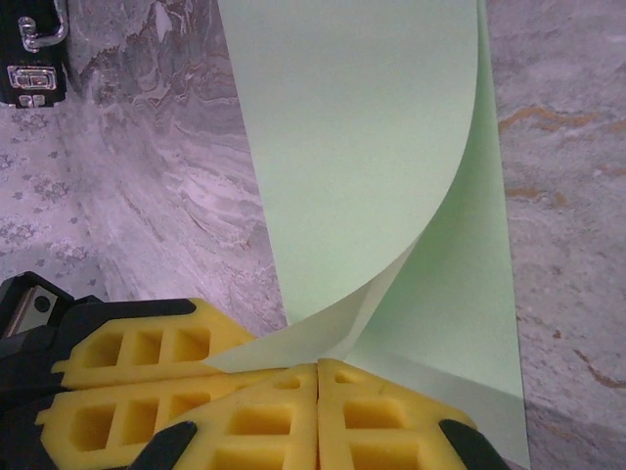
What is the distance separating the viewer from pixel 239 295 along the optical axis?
0.22 meters

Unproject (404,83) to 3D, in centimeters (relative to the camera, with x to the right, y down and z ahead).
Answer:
(2.3, -4.0, 9.9)

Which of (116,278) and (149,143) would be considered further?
(116,278)

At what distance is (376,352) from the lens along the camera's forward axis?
5.40 inches

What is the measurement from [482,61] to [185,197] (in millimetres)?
201

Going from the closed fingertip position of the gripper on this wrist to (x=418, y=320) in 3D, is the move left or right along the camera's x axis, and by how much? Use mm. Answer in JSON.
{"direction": "right", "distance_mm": 31}

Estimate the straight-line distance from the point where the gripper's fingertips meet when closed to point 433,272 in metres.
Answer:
0.04

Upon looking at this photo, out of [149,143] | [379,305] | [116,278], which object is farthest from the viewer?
[116,278]

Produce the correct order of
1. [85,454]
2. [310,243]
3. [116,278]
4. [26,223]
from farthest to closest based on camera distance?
[26,223]
[116,278]
[310,243]
[85,454]

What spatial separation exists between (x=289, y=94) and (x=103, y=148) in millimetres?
332

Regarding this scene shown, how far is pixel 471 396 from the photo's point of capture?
109 mm

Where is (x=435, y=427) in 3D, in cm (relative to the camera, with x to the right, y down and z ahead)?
(2.0, 3.1, 6.1)

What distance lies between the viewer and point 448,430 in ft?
0.20

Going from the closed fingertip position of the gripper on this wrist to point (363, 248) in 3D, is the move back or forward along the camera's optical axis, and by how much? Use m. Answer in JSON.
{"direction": "forward", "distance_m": 0.035}

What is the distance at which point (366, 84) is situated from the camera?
0.356 ft

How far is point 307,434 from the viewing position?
0.198 feet

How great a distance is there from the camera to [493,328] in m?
0.10

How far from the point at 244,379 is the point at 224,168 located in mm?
119

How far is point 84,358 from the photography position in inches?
4.20

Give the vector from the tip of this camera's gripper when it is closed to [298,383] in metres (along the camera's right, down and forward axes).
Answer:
(-0.004, -0.005, -0.014)

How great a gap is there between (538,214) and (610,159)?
0.02 m

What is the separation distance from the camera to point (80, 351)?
0.11 meters

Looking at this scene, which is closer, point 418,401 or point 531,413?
point 418,401

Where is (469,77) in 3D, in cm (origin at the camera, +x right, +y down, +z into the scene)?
(3.5, -3.6, 8.6)

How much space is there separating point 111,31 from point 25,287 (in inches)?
8.55

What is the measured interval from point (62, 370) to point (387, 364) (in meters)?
0.10

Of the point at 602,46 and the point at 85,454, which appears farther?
the point at 85,454
